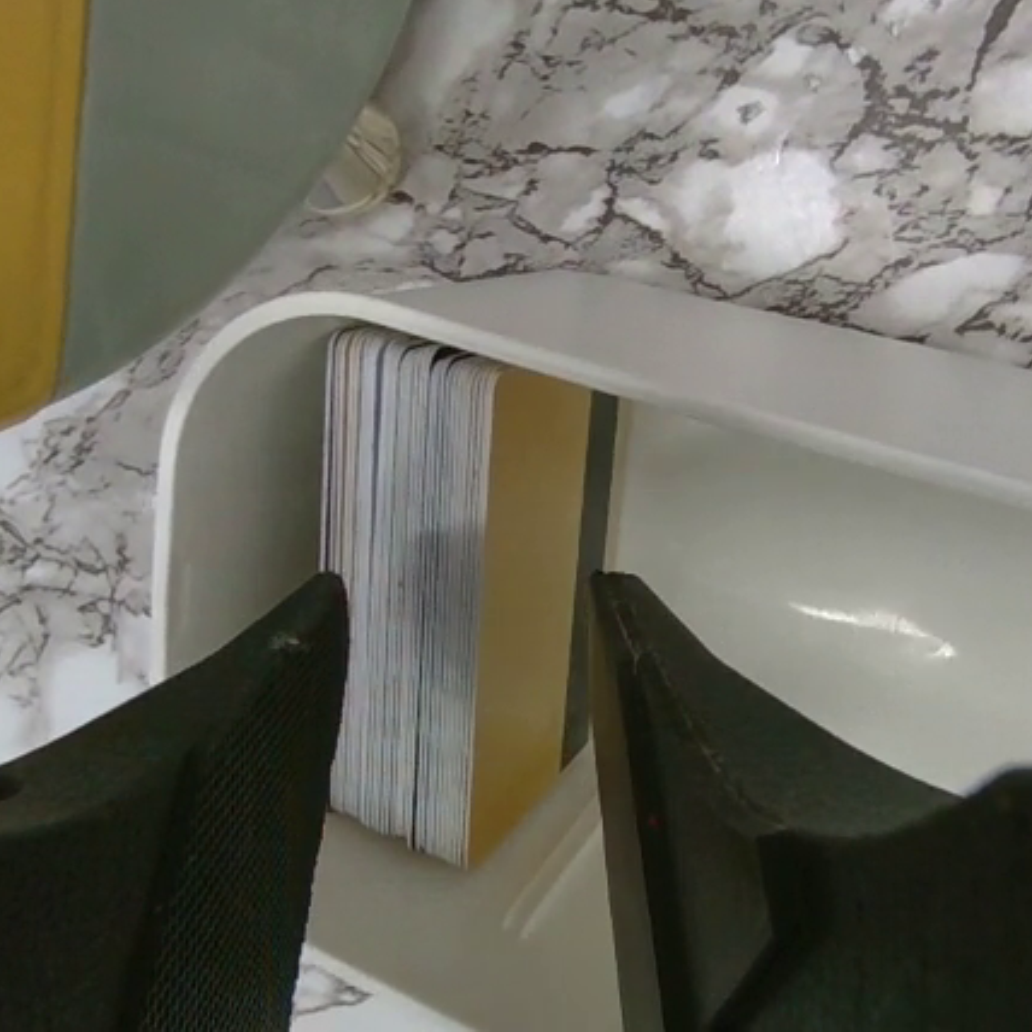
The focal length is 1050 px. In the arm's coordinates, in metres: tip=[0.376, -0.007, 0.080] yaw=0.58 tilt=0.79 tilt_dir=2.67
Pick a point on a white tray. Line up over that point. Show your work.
White tray: at (1030, 567)
Going straight down, the gripper lands at: (481, 587)
Error right in the picture ≈ 0.072 m
Error up in the picture ≈ -0.004 m
Picture right, in the arm's axes = (cos(yaw), sin(yaw)) = (cos(0.58), sin(0.58)) = (0.836, 0.548)
Picture up, in the arm's axes = (-sin(yaw), cos(yaw)) = (-0.548, 0.836)
Move = error right × picture right + error up × picture up = 0.072 × (0.836, 0.548) + (-0.004) × (-0.548, 0.836) = (0.062, 0.036) m
New position = tip + move = (0.376, -0.007) + (0.062, 0.036) = (0.438, 0.029) m
Distance to move = √(0.062² + 0.036²) = 0.072 m
Lined up before the move (within 0.02 m)? 0.072 ≥ 0.02, so no
